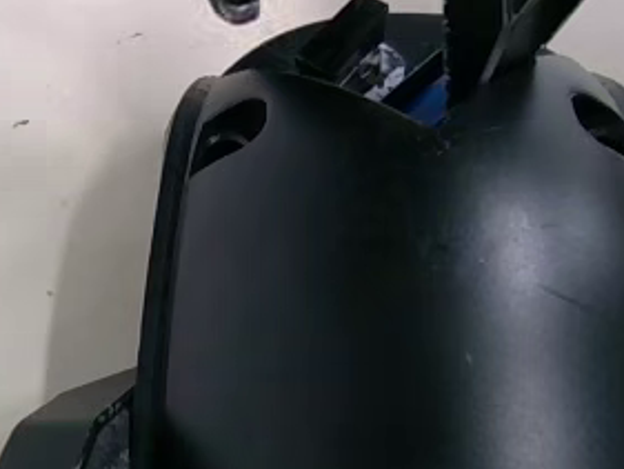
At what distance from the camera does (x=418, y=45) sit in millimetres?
111

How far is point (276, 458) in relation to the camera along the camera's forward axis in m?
0.07

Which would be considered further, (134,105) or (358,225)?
(134,105)

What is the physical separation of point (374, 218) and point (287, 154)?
0.01 metres

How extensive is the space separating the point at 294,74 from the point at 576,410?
47 millimetres

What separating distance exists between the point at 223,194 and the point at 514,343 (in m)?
0.04

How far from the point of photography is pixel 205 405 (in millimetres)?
79

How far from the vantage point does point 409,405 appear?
0.08 meters

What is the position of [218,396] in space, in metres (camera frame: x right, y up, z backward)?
(-0.008, -0.015, -0.079)

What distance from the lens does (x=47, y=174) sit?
0.442 ft

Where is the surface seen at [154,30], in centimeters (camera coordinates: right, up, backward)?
(-2.7, 3.5, -15.3)

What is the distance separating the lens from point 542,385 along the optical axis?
0.08 meters

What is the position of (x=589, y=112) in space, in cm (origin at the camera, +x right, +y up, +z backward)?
(3.2, 1.4, -10.0)

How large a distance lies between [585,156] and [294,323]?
3.9 centimetres

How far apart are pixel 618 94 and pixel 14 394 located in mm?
84

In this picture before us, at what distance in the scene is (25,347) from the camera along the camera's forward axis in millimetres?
116

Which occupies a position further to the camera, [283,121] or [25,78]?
[25,78]

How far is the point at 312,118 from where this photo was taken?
0.320 ft

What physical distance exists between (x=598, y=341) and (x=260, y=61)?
5.2 centimetres

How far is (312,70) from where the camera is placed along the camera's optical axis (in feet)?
0.35
